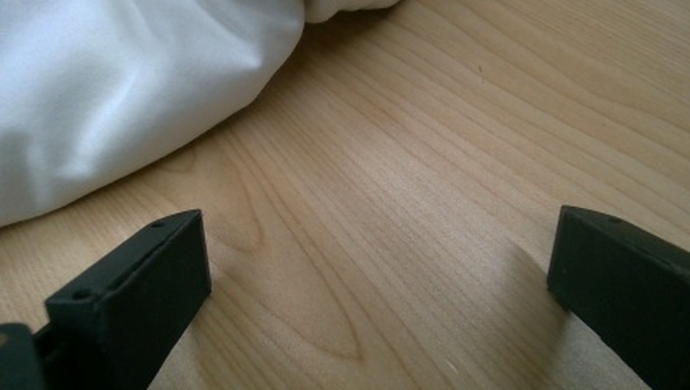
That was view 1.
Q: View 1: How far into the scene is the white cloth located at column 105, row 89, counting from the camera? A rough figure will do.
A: 0.10 m.
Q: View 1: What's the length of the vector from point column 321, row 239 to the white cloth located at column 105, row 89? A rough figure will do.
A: 0.07 m.
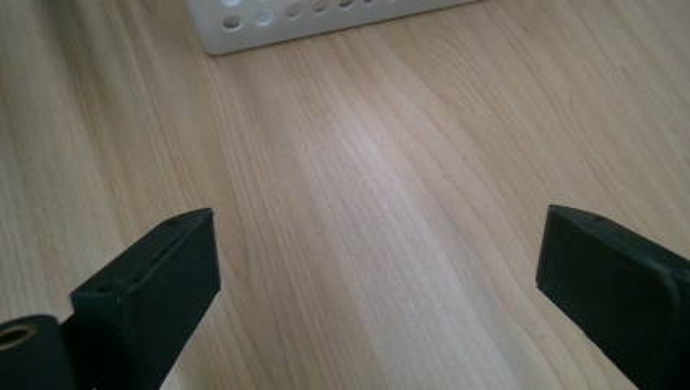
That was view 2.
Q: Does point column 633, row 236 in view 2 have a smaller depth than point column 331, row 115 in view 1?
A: Yes.
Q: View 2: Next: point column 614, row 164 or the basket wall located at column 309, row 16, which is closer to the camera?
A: The basket wall located at column 309, row 16.
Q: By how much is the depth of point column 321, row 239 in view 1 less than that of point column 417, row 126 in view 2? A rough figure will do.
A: 0.09 m.
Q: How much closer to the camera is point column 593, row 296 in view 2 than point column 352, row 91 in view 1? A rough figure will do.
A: 0.05 m.
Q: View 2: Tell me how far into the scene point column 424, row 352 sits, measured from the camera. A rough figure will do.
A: 0.16 m.
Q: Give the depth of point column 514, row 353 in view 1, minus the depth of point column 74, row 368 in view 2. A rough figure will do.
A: 0.03 m.
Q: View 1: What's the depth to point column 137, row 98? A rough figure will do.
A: 0.09 m.
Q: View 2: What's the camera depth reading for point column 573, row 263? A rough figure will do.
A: 0.08 m.
